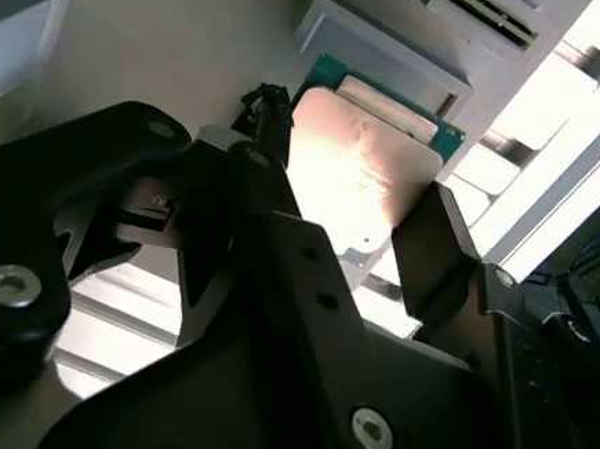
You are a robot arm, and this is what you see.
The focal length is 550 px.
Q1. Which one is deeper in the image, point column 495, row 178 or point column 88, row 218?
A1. point column 495, row 178

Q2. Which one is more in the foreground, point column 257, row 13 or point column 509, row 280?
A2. point column 509, row 280

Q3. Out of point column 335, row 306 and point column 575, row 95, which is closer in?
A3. point column 335, row 306

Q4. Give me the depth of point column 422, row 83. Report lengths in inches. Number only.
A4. 6.6

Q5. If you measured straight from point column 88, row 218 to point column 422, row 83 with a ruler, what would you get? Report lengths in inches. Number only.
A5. 4.5

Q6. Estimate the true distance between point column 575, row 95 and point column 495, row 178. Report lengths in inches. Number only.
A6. 1.6

